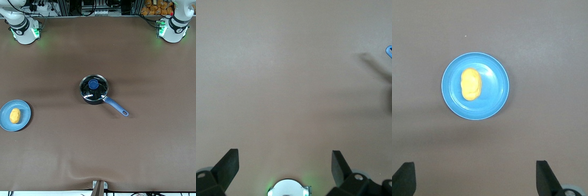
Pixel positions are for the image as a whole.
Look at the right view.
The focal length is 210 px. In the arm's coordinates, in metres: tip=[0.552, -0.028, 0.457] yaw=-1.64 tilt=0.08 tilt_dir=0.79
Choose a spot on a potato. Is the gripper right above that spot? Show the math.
Potato: pixel (471, 84)
Where the gripper would land: (493, 100)
Error right in the image ≈ -0.058 m
Error up in the image ≈ 0.049 m
Image right, in the arm's axes = (cos(yaw), sin(yaw)) = (cos(-1.64), sin(-1.64)) = (-0.069, -0.998)
Image up, in the arm's axes = (-sin(yaw), cos(yaw)) = (0.998, -0.069)
Move = error right × image right + error up × image up = -0.058 × (-0.069, -0.998) + 0.049 × (0.998, -0.069) = (0.053, 0.055) m
Target = tip + move = (0.552, -0.028) + (0.053, 0.055) = (0.605, 0.027) m
Distance to move = √(0.053² + 0.055²) = 0.076 m
Lined up (within 0.02 m)? 0.076 ≥ 0.02, so no
